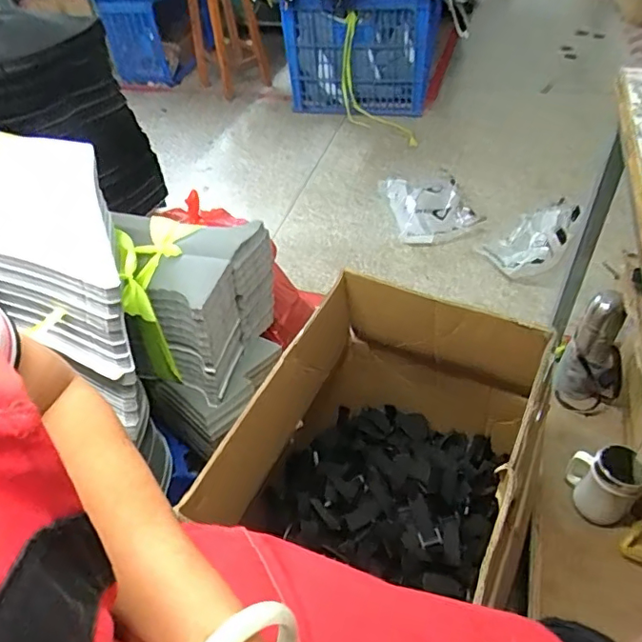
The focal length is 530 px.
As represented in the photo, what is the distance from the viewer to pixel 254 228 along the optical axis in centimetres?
92.9

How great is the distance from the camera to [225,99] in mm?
2496

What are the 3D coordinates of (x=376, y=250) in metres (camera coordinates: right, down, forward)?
(0.176, -0.224, 1.673)

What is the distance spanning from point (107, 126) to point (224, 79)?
5.074 feet

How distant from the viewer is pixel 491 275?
156.1cm

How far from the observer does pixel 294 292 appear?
1200mm

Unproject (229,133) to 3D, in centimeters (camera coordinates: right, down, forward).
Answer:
(-38.5, -78.5, 222.1)

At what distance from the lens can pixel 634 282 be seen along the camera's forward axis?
0.871 meters

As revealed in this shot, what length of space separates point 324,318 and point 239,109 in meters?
1.786

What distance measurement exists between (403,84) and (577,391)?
1.699 m

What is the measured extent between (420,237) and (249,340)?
89.1 cm

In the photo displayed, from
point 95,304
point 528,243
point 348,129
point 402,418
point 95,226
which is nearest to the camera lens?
point 95,304

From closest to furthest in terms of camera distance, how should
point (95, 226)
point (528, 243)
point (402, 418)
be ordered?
1. point (95, 226)
2. point (402, 418)
3. point (528, 243)

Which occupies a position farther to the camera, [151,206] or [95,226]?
[151,206]

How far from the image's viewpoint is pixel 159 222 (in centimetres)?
93.0

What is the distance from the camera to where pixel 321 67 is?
2.183m

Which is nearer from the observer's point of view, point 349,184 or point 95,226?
point 95,226

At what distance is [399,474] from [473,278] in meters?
0.888

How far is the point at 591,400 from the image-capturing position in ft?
3.326

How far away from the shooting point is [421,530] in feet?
2.656

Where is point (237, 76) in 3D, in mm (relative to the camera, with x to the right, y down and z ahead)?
(-383, -1121, 2433)

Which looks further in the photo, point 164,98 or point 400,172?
point 164,98

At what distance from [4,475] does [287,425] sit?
591 millimetres
